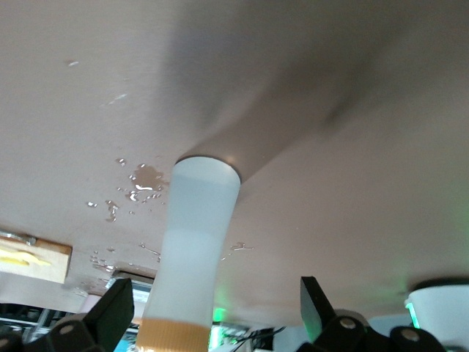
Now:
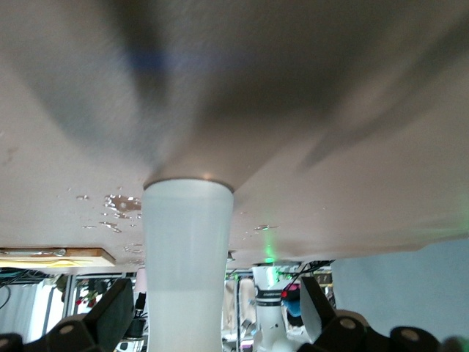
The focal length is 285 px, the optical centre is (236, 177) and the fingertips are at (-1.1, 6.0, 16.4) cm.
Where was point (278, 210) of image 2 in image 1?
[262, 221]
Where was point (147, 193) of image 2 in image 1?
[180, 164]
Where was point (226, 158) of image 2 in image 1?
[253, 143]
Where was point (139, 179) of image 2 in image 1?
[180, 149]
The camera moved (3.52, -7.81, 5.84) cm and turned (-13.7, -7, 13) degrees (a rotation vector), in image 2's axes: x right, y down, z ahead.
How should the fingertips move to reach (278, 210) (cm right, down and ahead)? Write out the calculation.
Same point in image 1: (262, 221)
Lens distortion: small
Without the rotation = (262, 221) rotated by (13.7, 7, -13) degrees = (299, 142)
Disparity in y = 142 - 210 = -68 px
Pixels from centre = 142 - 177 = -35 px
Depth = (focal length * move down - pixels from centre * move ahead) / disparity = (285 * (-7.81) - (-35) * 5.84) / (-68) = (-2225.85 - (-204.4)) / (-68) = -2021.45 / (-68) = 29.7 cm
Right of the camera = (x - centre x) * depth / focal length = (278 - 236) * 29.7 / 285 = 4.4 cm
Down from the camera = (y - centre y) * depth / focal length = (210 - 177) * 29.7 / 285 = 3.4 cm
From the fingertips = (right, down, depth) - fingertips = (4.4, 3.4, 29.7) - (-1.1, 6.0, 16.4) = (5.5, -2.6, 13.3) cm
If I closed now, would that point be between the fingertips? no
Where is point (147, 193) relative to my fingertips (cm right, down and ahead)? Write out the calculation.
Same point in image 1: (180, 164)
Lens distortion: small
Without the rotation = (180, 164) rotated by (13.7, 7, -13) degrees = (205, 104)
Disparity in y = 104 - 193 = -89 px
Pixels from centre = 104 - 177 = -73 px
Depth = (focal length * move down - pixels from centre * move ahead) / disparity = (285 * (-7.81) - (-73) * 5.84) / (-89) = (-2225.85 - (-426.32)) / (-89) = -1799.53 / (-89) = 20.2 cm
Right of the camera = (x - centre x) * depth / focal length = (147 - 236) * 20.2 / 285 = -6.3 cm
Down from the camera = (y - centre y) * depth / focal length = (193 - 177) * 20.2 / 285 = 1.1 cm
From the fingertips = (right, down, depth) - fingertips = (-6.3, 1.1, 20.2) - (-1.1, 6.0, 16.4) = (-5.2, -4.9, 3.8) cm
If I closed now, would that point be between the fingertips? no
